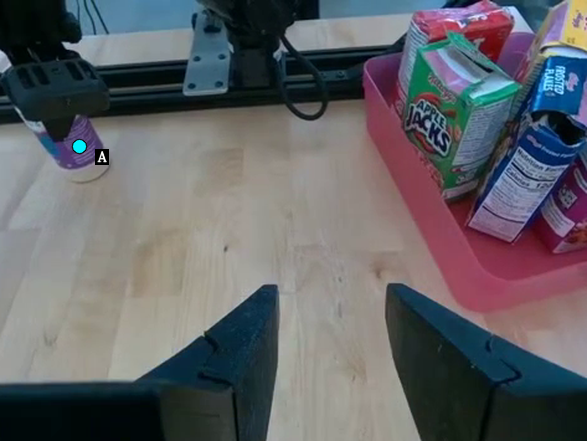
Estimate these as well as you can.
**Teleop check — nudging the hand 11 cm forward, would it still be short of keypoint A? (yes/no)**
yes

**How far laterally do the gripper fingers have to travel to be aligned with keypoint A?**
left: 20.0 cm

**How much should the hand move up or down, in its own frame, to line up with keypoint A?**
up: 0.2 cm

